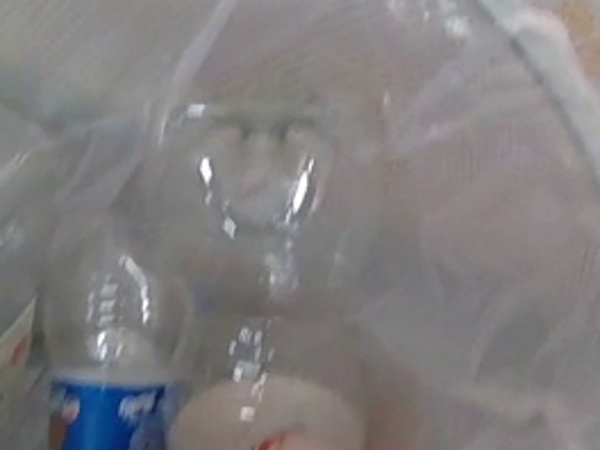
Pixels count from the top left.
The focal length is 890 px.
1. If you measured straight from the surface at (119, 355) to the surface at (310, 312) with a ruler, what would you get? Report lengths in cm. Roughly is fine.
9
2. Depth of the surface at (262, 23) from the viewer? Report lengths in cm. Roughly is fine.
26
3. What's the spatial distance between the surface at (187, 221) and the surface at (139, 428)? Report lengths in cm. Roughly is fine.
10
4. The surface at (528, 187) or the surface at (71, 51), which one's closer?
surface at (528, 187)
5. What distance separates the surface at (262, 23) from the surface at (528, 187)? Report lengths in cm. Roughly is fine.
9
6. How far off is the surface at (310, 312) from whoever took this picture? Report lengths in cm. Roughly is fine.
27
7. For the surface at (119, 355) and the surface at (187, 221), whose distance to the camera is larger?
surface at (119, 355)
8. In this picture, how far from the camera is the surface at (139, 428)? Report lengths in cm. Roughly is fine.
32
